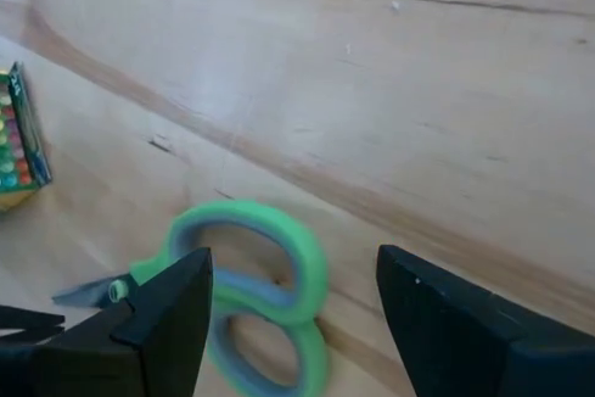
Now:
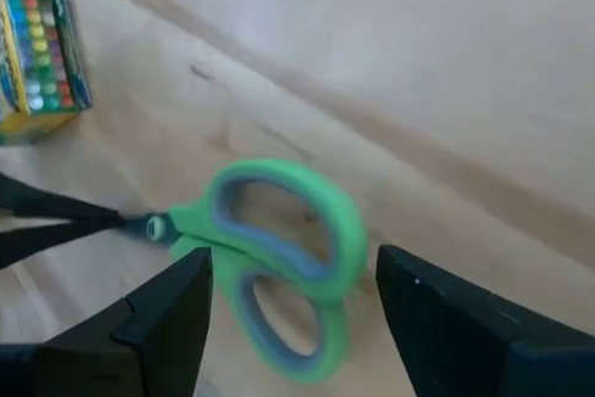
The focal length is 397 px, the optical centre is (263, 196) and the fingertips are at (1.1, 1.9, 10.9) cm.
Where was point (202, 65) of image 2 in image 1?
[161, 137]
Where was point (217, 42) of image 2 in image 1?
[175, 116]
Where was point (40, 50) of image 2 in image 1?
out of view
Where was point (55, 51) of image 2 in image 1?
[12, 131]
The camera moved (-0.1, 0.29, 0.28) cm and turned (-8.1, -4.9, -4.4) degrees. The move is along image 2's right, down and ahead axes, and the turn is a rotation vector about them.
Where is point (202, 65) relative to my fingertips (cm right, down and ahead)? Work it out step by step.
Same point in image 1: (161, 137)
Lens distortion: small
With the camera's turn undone = (161, 137) rotated by (8.1, 4.9, 4.4) degrees = (201, 73)
Parallax in y = 73 − 65 = 8 px, too small to triangulate
Depth by eye ≈ 16.7 cm
Right of the camera = (x − centre x) × depth / focal length = (202 − 263) × 16.7 / 397 = -2.6 cm
Down from the camera = (y − centre y) × depth / focal length = (65 − 196) × 16.7 / 397 = -5.5 cm
Offset = (right, down, depth) − fingertips = (-2.6, -5.5, 16.7) − (1.1, 1.9, 10.9) = (-3.7, -7.4, 5.8) cm
Between the fingers? no
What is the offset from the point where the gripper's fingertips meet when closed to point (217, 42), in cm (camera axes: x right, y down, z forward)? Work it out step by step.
Same point in image 1: (175, 116)
Lens distortion: small
With the camera's turn undone = (175, 116) rotated by (8.1, 4.9, 4.4) degrees = (216, 52)
Parallax in y = 52 − 42 = 10 px
Pixels from centre = 52 − 196 = -144 px
Depth = (focal length × move down − pixels from centre × move ahead) / parallax = (397 × 0.29 − (-144) × 0.28) / 10 = (115.13 − (-40.32)) / 10 = 155.45 / 10 = 15.5 cm
Right of the camera = (x − centre x) × depth / focal length = (217 − 263) × 15.5 / 397 = -1.8 cm
Down from the camera = (y − centre y) × depth / focal length = (42 − 196) × 15.5 / 397 = -6.0 cm
Offset = (right, down, depth) − fingertips = (-1.8, -6.0, 15.5) − (1.1, 1.9, 10.9) = (-2.9, -7.9, 4.6) cm
Between the fingers? no
